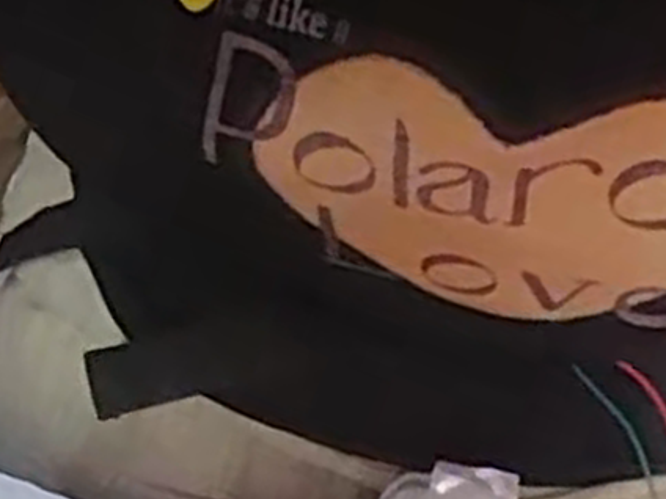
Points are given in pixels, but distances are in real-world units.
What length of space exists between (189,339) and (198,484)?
0.202 feet

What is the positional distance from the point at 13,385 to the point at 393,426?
0.488 feet

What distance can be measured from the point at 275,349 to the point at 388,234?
0.467 feet

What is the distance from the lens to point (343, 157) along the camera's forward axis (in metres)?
0.26

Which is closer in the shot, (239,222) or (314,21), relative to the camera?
(314,21)

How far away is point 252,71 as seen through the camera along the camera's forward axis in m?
0.26

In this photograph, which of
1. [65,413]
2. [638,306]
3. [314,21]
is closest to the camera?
[314,21]

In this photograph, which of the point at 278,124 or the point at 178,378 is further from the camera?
the point at 178,378

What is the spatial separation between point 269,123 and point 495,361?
21.4cm

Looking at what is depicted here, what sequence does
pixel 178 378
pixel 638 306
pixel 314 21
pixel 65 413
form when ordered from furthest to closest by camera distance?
pixel 65 413, pixel 178 378, pixel 638 306, pixel 314 21

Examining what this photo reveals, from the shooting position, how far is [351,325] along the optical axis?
43.6 cm

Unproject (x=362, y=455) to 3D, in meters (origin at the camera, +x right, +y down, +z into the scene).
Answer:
(0.010, 0.072, 0.438)

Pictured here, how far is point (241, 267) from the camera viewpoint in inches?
16.40

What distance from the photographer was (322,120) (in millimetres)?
260

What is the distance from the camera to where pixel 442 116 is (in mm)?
249

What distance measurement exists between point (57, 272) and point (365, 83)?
0.803 feet

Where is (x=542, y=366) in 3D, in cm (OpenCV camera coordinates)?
(7.5, 4.2, 45.8)

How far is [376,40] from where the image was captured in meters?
0.25

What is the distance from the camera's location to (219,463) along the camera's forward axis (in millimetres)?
447

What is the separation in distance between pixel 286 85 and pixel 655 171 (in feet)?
0.25

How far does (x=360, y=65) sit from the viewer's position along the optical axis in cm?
25.3

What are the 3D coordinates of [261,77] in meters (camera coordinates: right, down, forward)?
(-0.015, -0.036, 0.263)

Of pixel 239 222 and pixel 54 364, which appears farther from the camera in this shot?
pixel 54 364
